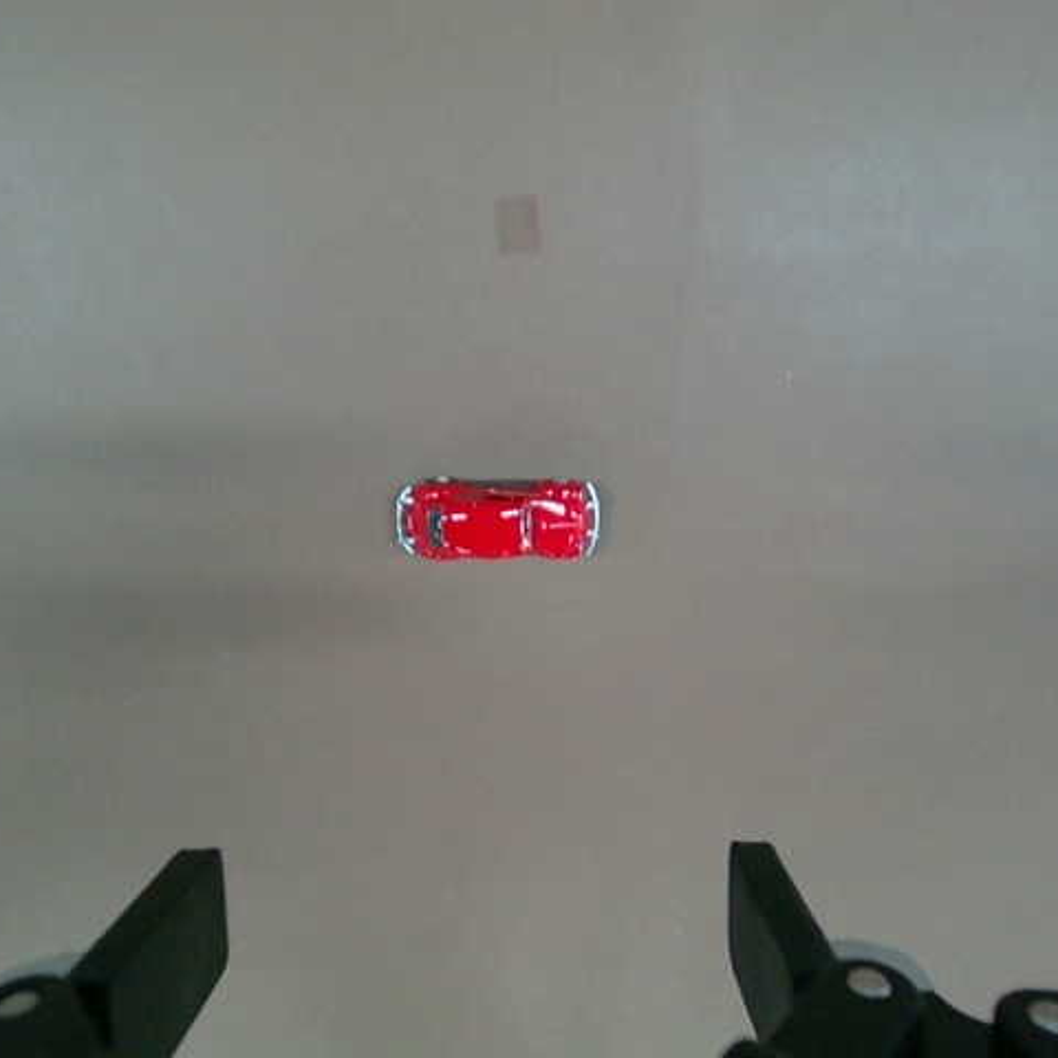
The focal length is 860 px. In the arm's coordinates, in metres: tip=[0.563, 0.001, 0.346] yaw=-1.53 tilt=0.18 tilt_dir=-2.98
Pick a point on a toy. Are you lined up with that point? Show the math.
Toy: pixel (497, 521)
Spot straight below the gripper: (504, 491)
Gap right in the picture ≈ -0.005 m
Gap up in the picture ≈ -0.015 m
Picture right, in the arm's axes = (cos(yaw), sin(yaw)) = (cos(-1.53), sin(-1.53)) = (0.041, -0.999)
Picture up, in the arm's axes = (-sin(yaw), cos(yaw)) = (0.999, 0.041)
Move = gap right × picture right + gap up × picture up = -0.005 × (0.041, -0.999) + (-0.015) × (0.999, 0.041) = (-0.015, 0.004) m
Target = tip + move = (0.563, 0.001) + (-0.015, 0.004) = (0.548, 0.005) m
Distance to move = √((-0.015)² + 0.004²) = 0.016 m
Lined up (within 0.02 m)? 0.016 < 0.02, so yes
